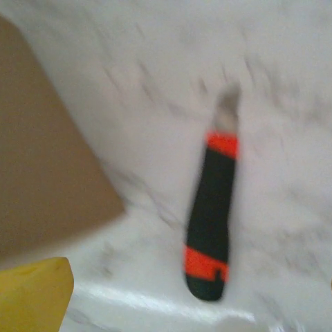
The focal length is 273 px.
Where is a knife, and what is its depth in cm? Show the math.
Pixel: (211, 215)
Opposite edges: (203, 299), (220, 95)
Span in the image = sqrt((220 - 203)^2 + (299 - 95)^2) = 205 px
True span ≈ 18.1 cm
Distance from the camera = focal length * true span / span in the image = 273 * 18.1 / 205 = 24.1 cm
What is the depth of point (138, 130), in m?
0.262
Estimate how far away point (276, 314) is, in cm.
24.3
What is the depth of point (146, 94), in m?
0.262
